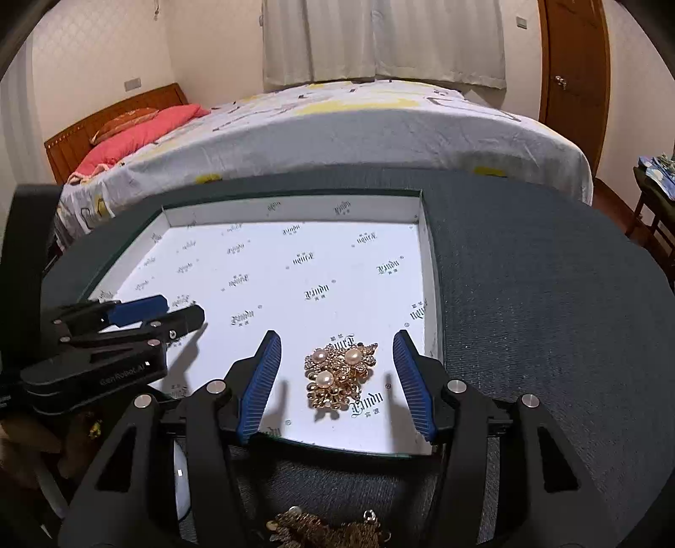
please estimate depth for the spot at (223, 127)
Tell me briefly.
The camera is 55.0 centimeters from the spot at (223, 127).
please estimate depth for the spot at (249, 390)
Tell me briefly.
The camera is 7.6 centimeters from the spot at (249, 390).
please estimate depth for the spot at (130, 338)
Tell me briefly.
The camera is 10.0 centimeters from the spot at (130, 338).
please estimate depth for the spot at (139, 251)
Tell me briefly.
The camera is 25.9 centimeters from the spot at (139, 251).
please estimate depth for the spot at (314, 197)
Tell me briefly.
The camera is 24.7 centimeters from the spot at (314, 197).
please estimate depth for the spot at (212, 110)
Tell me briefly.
The camera is 145.6 centimeters from the spot at (212, 110).
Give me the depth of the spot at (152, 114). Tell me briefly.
The camera is 101.6 centimeters from the spot at (152, 114).
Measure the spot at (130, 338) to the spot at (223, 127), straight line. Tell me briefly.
They're about 63.4 centimeters apart.
